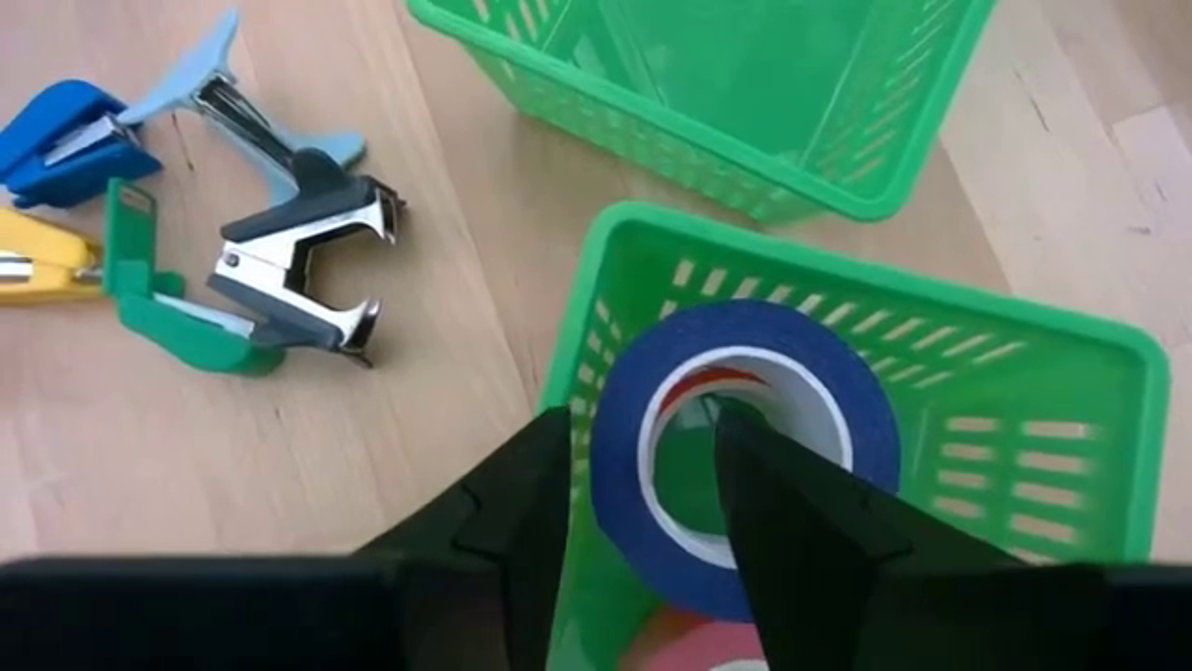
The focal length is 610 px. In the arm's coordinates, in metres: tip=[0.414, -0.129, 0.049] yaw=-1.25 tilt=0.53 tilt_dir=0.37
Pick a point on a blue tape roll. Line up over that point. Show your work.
Blue tape roll: pixel (639, 420)
Where the gripper would land: (652, 437)
Offset right in the picture ≈ -0.002 m
Offset up in the picture ≈ 0.003 m
Picture right, in the arm's axes = (cos(yaw), sin(yaw)) = (cos(-1.25), sin(-1.25)) = (0.315, -0.949)
Picture up, in the arm's axes = (-sin(yaw), cos(yaw)) = (0.949, 0.315)
Move = offset right × picture right + offset up × picture up = -0.002 × (0.315, -0.949) + 0.003 × (0.949, 0.315) = (0.002, 0.003) m
New position = tip + move = (0.414, -0.129) + (0.002, 0.003) = (0.416, -0.126) m
Length of the move = √(0.002² + 0.003²) = 0.004 m
Already lined up (within 0.02 m)? 0.004 < 0.02, so yes
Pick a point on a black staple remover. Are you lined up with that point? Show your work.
Black staple remover: pixel (306, 261)
Where the gripper would land: (652, 437)
Offset right in the picture ≈ -0.090 m
Offset up in the picture ≈ 0.047 m
Picture right, in the arm's axes = (cos(yaw), sin(yaw)) = (cos(-1.25), sin(-1.25)) = (0.315, -0.949)
Picture up, in the arm's axes = (-sin(yaw), cos(yaw)) = (0.949, 0.315)
Move = offset right × picture right + offset up × picture up = -0.090 × (0.315, -0.949) + 0.047 × (0.949, 0.315) = (0.016, 0.100) m
New position = tip + move = (0.414, -0.129) + (0.016, 0.100) = (0.430, -0.029) m
Length of the move = √(0.016² + 0.100²) = 0.101 m
Lined up (within 0.02 m)? 0.101 ≥ 0.02, so no
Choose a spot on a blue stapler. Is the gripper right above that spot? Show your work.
Blue stapler: pixel (67, 129)
Where the gripper would land: (652, 437)
Offset right in the picture ≈ -0.159 m
Offset up in the picture ≈ 0.084 m
Picture right, in the arm's axes = (cos(yaw), sin(yaw)) = (cos(-1.25), sin(-1.25)) = (0.315, -0.949)
Picture up, in the arm's axes = (-sin(yaw), cos(yaw)) = (0.949, 0.315)
Move = offset right × picture right + offset up × picture up = -0.159 × (0.315, -0.949) + 0.084 × (0.949, 0.315) = (0.030, 0.177) m
New position = tip + move = (0.414, -0.129) + (0.030, 0.177) = (0.444, 0.048) m
Length of the move = √(0.030² + 0.177²) = 0.180 m
Lined up (within 0.02 m)? 0.180 ≥ 0.02, so no
